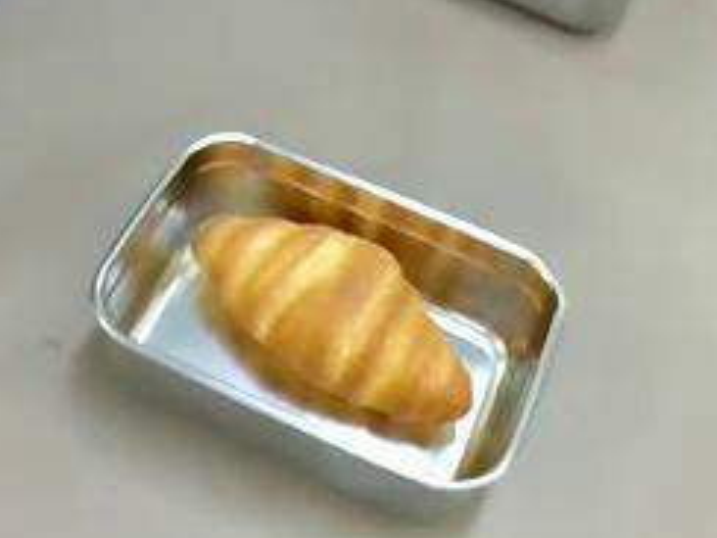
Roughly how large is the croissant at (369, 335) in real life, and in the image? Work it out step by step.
Physical span ≈ 14.1 cm
Opposite edges: (219, 218), (465, 410)
Span in pixels = √((465 − 219)² + (410 − 218)²) = 312 px
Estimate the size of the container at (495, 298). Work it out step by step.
Physical span ≈ 19.3 cm
Opposite edges: (119, 236), (531, 409)
Span in pixels = √((531 − 119)² + (409 − 236)²) = 447 px
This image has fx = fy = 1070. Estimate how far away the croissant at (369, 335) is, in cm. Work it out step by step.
Depth = focal length × physical span / span in pixels = 1070 × 14.1 / 312 = 48.4 cm
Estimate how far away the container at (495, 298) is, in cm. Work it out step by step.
Depth = focal length × physical span / span in pixels = 1070 × 19.3 / 447 = 46.2 cm
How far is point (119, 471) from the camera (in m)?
0.448
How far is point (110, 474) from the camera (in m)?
0.446
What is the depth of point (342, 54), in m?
0.600
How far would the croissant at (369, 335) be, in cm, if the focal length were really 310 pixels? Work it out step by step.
Depth = focal length × physical span / span in pixels = 310 × 14.1 / 312 = 14.0 cm
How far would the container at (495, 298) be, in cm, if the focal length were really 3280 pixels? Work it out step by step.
Depth = focal length × physical span / span in pixels = 3280 × 19.3 / 447 = 141.6 cm
